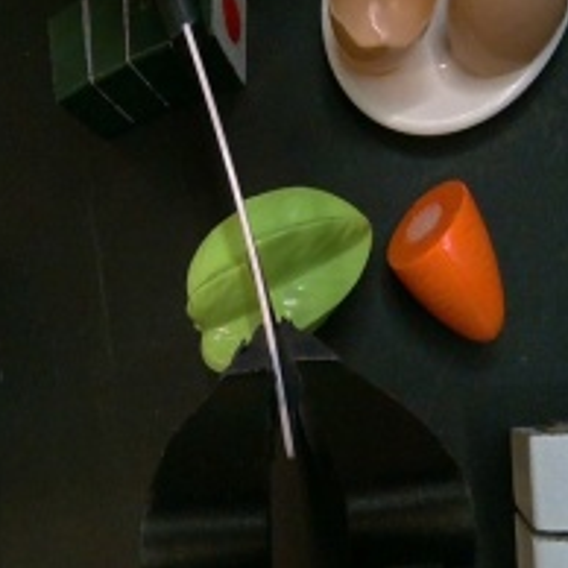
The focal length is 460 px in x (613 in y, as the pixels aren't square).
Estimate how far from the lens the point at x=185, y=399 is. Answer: 8.7 inches
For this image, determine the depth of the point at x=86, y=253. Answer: 9.9 inches
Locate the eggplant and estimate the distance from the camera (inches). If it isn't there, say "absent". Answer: absent
